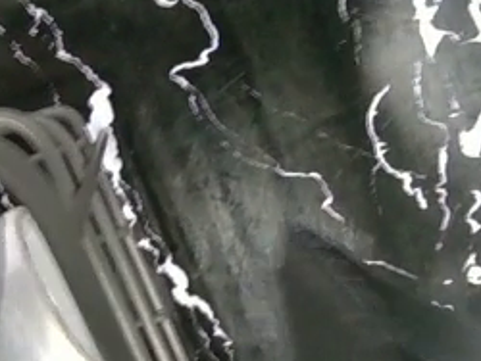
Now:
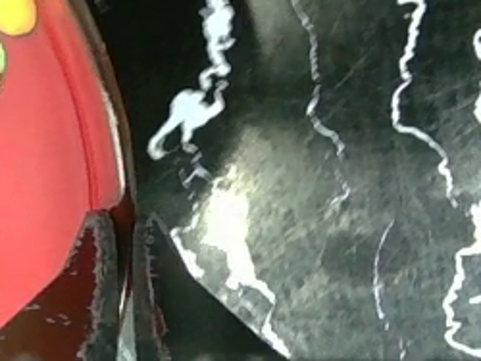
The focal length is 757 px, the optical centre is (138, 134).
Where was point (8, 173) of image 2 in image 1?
out of view
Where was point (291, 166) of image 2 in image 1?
out of view
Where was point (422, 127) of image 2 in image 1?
out of view
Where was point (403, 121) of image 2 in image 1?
out of view
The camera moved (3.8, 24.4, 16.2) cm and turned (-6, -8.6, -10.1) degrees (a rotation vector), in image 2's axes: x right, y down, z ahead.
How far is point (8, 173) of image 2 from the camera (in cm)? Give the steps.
Match in image 1: out of view, so can't triangulate
Depth by eye ≈ 17.0 cm
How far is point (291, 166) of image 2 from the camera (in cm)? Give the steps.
Match in image 1: out of view, so can't triangulate
Depth by eye ≈ 17.1 cm
